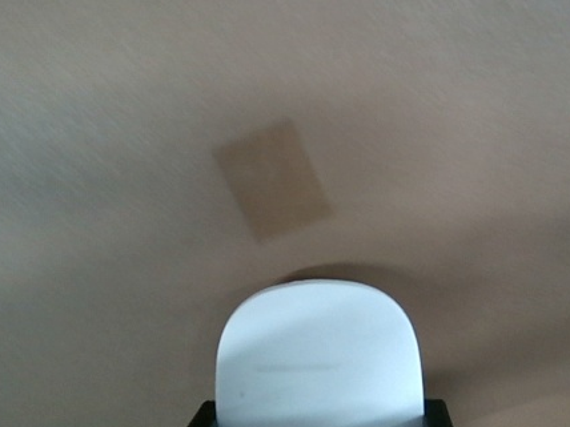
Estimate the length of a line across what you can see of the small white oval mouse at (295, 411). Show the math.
Real span ≈ 5.8 cm
Edges: (217, 412), (422, 410)
Span in pixels = √((422 − 217)² + (412 − 410)²) = 205 px
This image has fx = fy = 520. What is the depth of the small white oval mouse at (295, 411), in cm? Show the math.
Depth = focal length × real span ÷ span in pixels = 520 × 5.8 ÷ 205 = 14.7 cm
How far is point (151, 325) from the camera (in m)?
0.156
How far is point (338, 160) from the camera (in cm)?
14.4
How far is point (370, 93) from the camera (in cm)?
13.9
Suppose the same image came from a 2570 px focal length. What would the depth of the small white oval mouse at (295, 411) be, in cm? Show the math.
Depth = focal length × real span ÷ span in pixels = 2570 × 5.8 ÷ 205 = 72.7 cm
